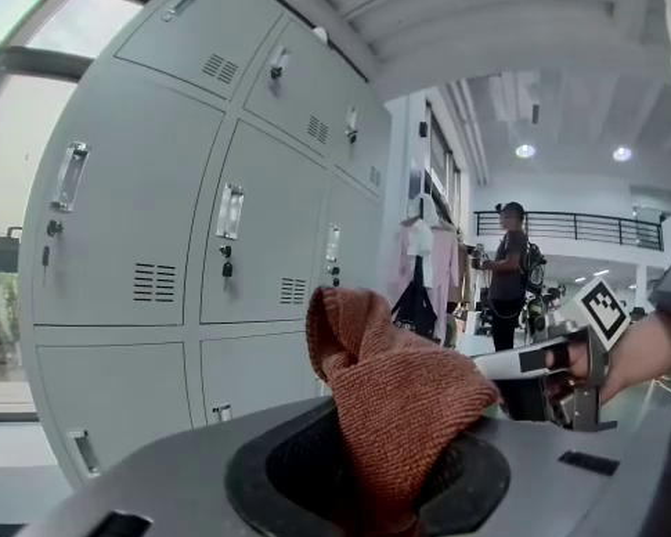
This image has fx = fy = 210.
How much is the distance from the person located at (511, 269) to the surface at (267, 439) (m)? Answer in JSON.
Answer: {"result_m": 1.840}
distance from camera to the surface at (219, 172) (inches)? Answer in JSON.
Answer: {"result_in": 14.3}
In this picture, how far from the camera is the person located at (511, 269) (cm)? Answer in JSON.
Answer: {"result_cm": 129.2}
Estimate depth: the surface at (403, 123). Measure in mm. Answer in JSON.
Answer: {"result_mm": 2071}
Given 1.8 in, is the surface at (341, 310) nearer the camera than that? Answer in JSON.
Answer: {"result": false}
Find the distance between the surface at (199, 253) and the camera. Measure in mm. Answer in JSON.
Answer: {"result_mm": 346}
